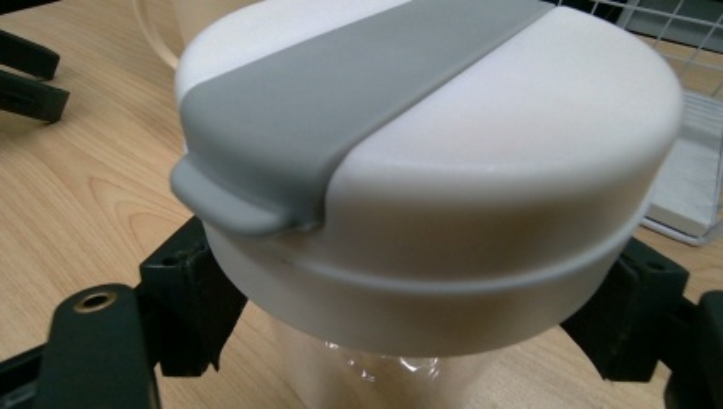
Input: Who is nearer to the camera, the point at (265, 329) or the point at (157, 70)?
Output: It looks like the point at (265, 329) is nearer.
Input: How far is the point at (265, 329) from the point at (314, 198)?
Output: I get 5.1 inches.
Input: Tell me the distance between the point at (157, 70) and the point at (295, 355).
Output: Approximately 11.0 inches.
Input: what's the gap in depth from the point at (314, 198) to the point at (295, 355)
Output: About 4.1 inches further away.
